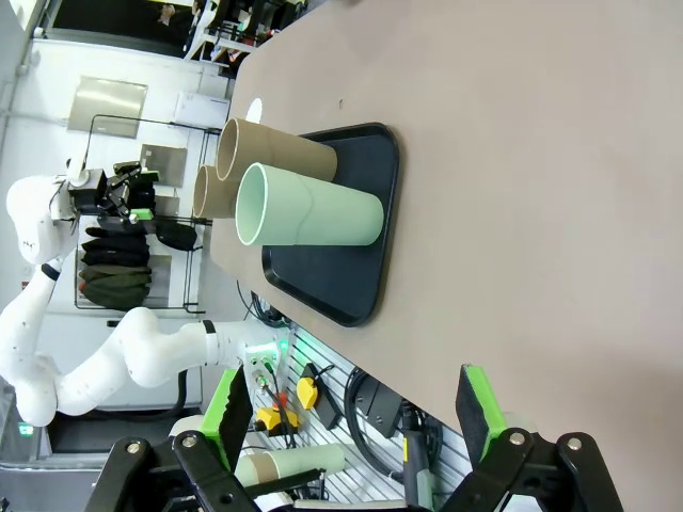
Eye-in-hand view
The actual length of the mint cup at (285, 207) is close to 6.7in.
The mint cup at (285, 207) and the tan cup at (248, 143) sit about 5.5in from each other.
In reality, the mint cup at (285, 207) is 2.8in wide.
